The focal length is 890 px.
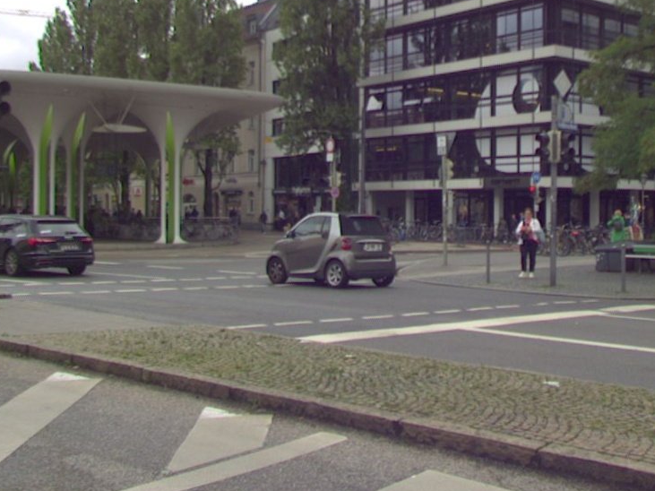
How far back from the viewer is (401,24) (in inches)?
2293

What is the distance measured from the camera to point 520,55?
164ft

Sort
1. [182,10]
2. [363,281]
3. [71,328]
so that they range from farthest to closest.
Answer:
[182,10], [363,281], [71,328]

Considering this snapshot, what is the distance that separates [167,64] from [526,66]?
123 feet

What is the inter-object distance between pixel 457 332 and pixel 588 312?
3.68 meters

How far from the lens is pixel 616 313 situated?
44.8 feet

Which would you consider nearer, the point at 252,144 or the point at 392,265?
the point at 392,265

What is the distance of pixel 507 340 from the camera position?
33.8 ft

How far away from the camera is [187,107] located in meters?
39.8

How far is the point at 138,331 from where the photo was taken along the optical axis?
10.7 meters

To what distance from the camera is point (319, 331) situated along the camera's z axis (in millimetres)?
11103

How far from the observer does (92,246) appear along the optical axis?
2083 centimetres

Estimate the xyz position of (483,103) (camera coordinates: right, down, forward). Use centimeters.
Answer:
(962, -846, 5395)

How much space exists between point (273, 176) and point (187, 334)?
65216mm

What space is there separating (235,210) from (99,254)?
5891 cm

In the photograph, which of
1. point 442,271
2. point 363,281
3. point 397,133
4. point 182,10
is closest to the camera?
point 363,281

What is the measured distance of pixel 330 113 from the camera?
5558 cm

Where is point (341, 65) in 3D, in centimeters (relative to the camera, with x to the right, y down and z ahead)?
(96, -1078, 5469)

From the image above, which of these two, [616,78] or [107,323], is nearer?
[107,323]

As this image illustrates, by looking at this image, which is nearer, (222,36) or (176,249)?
(176,249)

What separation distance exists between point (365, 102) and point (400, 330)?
53.9 meters

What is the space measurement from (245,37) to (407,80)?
24.2 m

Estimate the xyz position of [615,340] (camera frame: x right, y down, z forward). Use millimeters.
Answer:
(3381, 1078, 10319)
